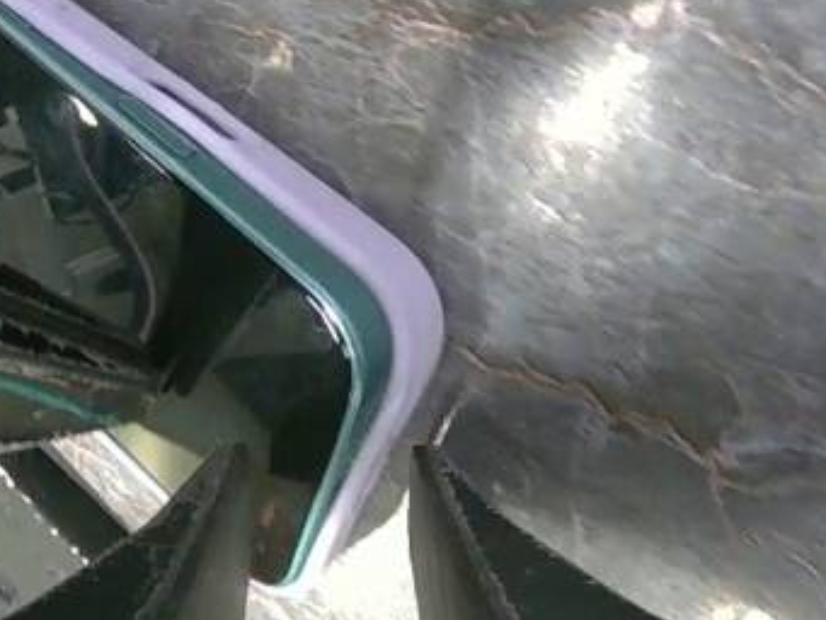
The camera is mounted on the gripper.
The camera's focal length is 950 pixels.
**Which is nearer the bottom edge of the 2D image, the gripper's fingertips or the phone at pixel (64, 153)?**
The gripper's fingertips are closer to the bottom edge than the phone at pixel (64, 153).

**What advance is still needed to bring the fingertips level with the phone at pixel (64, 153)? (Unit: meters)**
About 0.049 meters, forward only.

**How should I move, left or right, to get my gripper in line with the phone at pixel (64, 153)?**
Left.

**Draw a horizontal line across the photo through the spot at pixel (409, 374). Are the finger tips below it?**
Yes.

